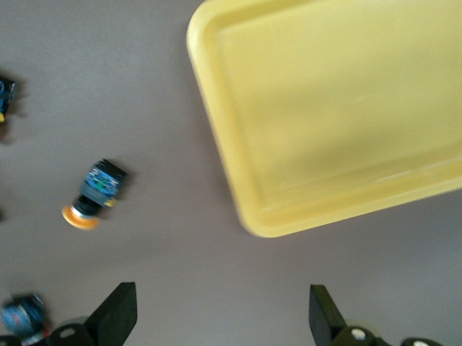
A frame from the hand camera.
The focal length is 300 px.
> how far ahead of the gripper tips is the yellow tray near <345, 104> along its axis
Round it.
Still 7 in.
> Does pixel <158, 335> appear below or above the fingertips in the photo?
In the photo, pixel <158, 335> is below the fingertips.
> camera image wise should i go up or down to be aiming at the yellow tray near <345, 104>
Up, in the image.
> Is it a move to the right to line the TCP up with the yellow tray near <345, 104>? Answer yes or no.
Yes.
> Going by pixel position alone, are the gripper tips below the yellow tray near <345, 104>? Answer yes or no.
Yes.
